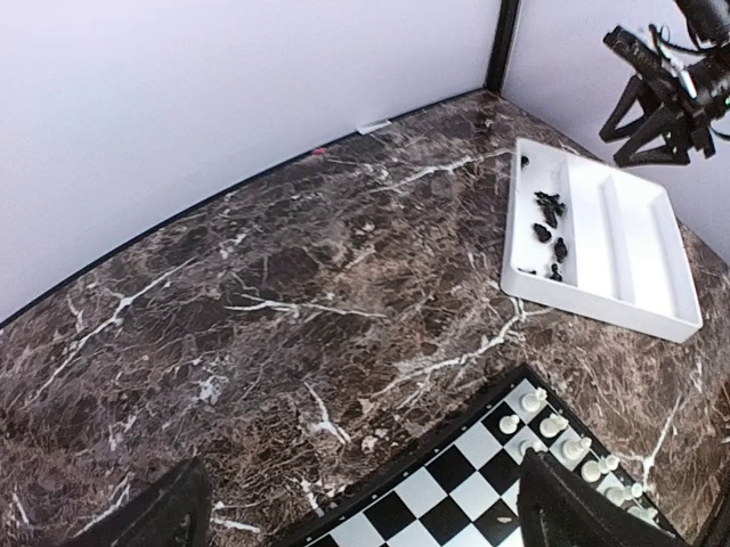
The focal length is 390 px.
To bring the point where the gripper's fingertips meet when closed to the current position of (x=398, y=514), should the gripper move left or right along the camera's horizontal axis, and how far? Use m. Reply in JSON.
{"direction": "right", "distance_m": 0.032}

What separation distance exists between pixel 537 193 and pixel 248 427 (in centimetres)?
47.3

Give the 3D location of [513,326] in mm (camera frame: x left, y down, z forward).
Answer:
(-168, 55, 391)

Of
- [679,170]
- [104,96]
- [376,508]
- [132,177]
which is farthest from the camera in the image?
[679,170]

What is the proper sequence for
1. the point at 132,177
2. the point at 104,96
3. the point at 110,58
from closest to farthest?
the point at 110,58
the point at 104,96
the point at 132,177

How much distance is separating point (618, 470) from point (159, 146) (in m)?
0.619

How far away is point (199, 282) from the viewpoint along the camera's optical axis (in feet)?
1.395

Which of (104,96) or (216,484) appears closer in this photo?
(216,484)

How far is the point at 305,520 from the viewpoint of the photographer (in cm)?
28.0

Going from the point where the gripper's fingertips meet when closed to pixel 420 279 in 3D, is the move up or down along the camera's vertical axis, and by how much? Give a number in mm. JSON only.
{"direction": "up", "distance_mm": 49}

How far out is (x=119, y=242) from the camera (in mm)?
475

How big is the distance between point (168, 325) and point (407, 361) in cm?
25.6

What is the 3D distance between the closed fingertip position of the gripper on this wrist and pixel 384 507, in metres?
0.225

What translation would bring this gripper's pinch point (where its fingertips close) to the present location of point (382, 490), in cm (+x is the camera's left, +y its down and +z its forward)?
(-1.9, 11.9, 19.0)

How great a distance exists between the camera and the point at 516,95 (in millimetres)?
744

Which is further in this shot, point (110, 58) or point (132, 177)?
point (132, 177)

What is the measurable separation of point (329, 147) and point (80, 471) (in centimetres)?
53.9

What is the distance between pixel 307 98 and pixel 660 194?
0.579 metres

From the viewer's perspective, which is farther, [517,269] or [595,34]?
[595,34]

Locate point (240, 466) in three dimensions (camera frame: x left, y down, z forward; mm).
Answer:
(101, 168, 306)

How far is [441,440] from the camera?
1.007 feet

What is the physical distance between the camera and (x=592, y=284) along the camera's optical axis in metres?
0.416

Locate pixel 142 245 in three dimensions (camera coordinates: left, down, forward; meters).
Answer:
(0.279, -0.039, 0.459)

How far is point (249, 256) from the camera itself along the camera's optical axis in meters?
0.448

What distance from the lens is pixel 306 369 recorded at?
364 mm

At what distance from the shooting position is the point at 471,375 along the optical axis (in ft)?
1.178

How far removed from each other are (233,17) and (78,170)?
0.850ft
